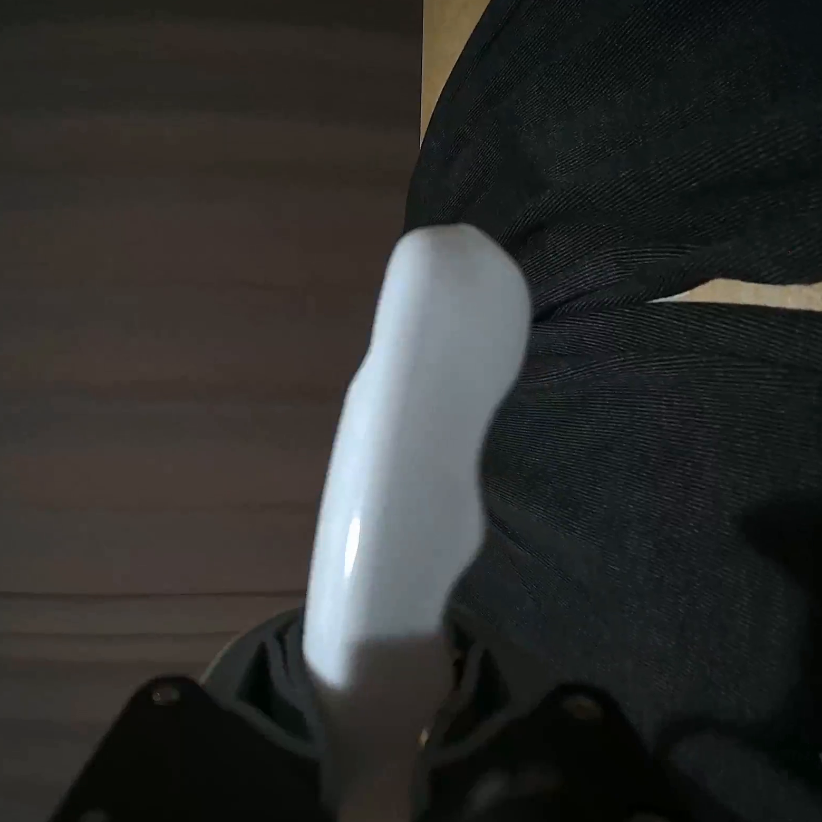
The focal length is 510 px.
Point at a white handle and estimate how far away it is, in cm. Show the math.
Location: (404, 515)
Endpoints: (316, 533), (467, 566)
Span in the image = sqrt((467 - 316)^2 + (566 - 533)^2) = 155 px
Actual span ≈ 2.6 cm
Depth = focal length * actual span / span in the image = 510 * 2.6 / 155 = 8.6 cm
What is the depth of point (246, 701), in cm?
8.0
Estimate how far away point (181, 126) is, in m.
0.933
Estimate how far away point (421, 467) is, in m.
0.082
